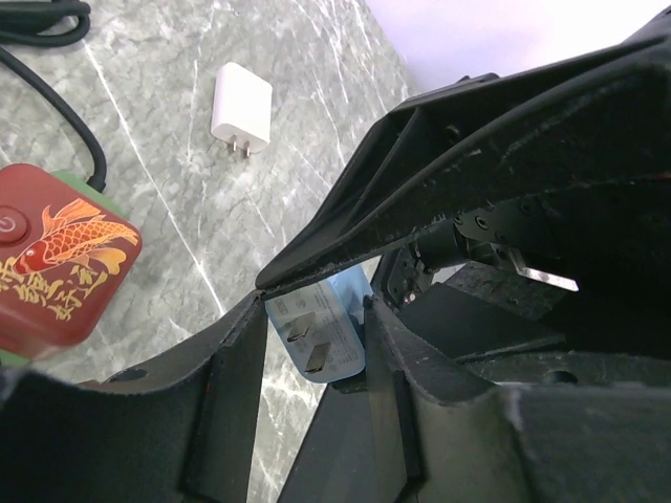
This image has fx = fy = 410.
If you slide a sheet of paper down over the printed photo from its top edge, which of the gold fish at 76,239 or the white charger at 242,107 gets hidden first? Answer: the white charger
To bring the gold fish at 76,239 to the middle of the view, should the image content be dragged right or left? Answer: right
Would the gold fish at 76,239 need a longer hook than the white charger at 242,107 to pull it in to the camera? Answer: no
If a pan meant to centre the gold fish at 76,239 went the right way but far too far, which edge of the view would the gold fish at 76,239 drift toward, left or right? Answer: right
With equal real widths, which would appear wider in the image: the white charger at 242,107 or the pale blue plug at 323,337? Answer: the pale blue plug
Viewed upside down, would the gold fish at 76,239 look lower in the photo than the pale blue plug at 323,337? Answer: yes
